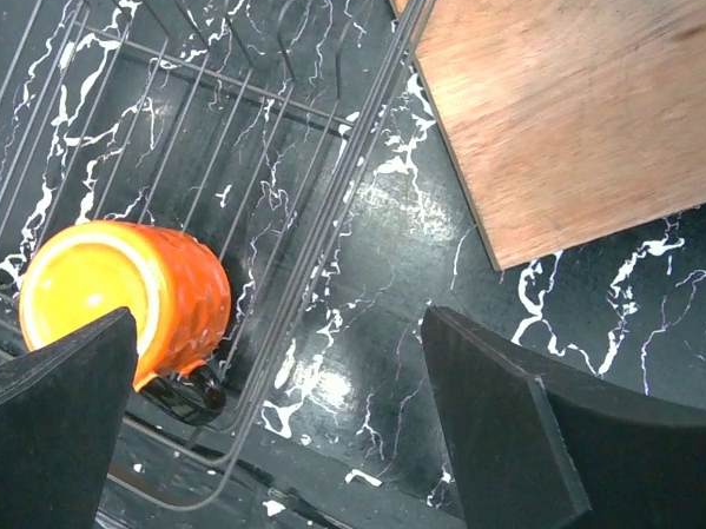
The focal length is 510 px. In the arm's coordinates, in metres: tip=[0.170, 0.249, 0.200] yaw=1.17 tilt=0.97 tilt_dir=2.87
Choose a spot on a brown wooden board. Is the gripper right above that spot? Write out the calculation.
Brown wooden board: pixel (611, 110)
Going straight down, the gripper lands at: (335, 304)
Error right in the image: about 0.166 m
Error up in the image: about 0.114 m
Image right, in the arm's axes = (cos(yaw), sin(yaw)) = (cos(1.17), sin(1.17)) = (0.390, 0.921)
Image up, in the arm's axes = (-sin(yaw), cos(yaw)) = (-0.921, 0.390)
Move = error right * image right + error up * image up = 0.166 * (0.390, 0.921) + 0.114 * (-0.921, 0.390) = (-0.040, 0.197) m
Goal = tip + move = (0.170, 0.249) + (-0.040, 0.197) = (0.130, 0.446) m
Distance to move = sqrt((-0.040)^2 + 0.197^2) = 0.201 m
Lined up (within 0.02 m)? 0.201 >= 0.02, so no
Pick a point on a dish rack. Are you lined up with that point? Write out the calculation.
Dish rack: pixel (250, 121)
Going straight down, the gripper lands at: (335, 304)
Error right in the image: about -0.056 m
Error up in the image: about 0.124 m
Image right, in the arm's axes = (cos(yaw), sin(yaw)) = (cos(1.17), sin(1.17)) = (0.390, 0.921)
Image up, in the arm's axes = (-sin(yaw), cos(yaw)) = (-0.921, 0.390)
Move = error right * image right + error up * image up = -0.056 * (0.390, 0.921) + 0.124 * (-0.921, 0.390) = (-0.136, -0.003) m
Goal = tip + move = (0.170, 0.249) + (-0.136, -0.003) = (0.034, 0.246) m
Distance to move = sqrt((-0.136)^2 + (-0.003)^2) = 0.136 m
Lined up (within 0.02 m)? 0.136 >= 0.02, so no
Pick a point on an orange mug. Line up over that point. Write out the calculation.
Orange mug: pixel (111, 264)
Going straight down, the gripper lands at: (335, 304)
Error right in the image: about -0.094 m
Error up in the image: about 0.021 m
Image right, in the arm's axes = (cos(yaw), sin(yaw)) = (cos(1.17), sin(1.17)) = (0.390, 0.921)
Image up, in the arm's axes = (-sin(yaw), cos(yaw)) = (-0.921, 0.390)
Move = error right * image right + error up * image up = -0.094 * (0.390, 0.921) + 0.021 * (-0.921, 0.390) = (-0.056, -0.078) m
Goal = tip + move = (0.170, 0.249) + (-0.056, -0.078) = (0.114, 0.171) m
Distance to move = sqrt((-0.056)^2 + (-0.078)^2) = 0.096 m
Lined up to begin with (within 0.02 m)? 0.096 >= 0.02, so no
